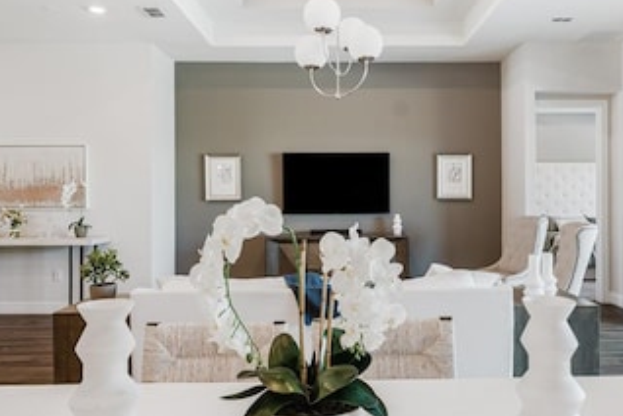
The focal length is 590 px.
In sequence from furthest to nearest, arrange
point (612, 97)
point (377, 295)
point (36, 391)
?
1. point (612, 97)
2. point (36, 391)
3. point (377, 295)

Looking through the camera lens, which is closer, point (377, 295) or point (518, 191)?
point (377, 295)

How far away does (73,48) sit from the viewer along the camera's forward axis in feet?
20.0

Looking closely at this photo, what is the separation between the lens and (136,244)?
610 cm

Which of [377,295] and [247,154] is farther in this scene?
[247,154]

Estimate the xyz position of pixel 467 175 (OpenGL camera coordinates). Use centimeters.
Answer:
(180, 38, -669)

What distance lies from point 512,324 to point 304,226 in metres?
3.99

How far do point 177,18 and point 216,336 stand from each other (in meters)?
4.65

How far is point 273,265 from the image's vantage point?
21.0 feet

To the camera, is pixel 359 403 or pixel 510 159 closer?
pixel 359 403

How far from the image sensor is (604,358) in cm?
413

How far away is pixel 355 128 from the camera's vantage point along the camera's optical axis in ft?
22.1

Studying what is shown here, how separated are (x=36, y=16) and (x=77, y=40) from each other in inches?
30.0

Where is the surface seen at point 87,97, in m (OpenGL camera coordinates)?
(-2.21, 1.11, -6.10)

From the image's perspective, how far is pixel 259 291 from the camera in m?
2.87

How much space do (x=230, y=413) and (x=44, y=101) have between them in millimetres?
5546

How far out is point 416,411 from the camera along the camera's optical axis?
1392 mm

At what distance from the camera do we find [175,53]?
21.2ft

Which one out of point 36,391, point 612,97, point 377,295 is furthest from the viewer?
point 612,97

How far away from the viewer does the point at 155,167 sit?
6.19m

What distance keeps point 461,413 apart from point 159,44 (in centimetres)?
548

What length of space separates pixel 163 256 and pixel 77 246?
2.77 feet

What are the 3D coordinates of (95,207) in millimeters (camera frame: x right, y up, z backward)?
(-2146, 20, -6164)
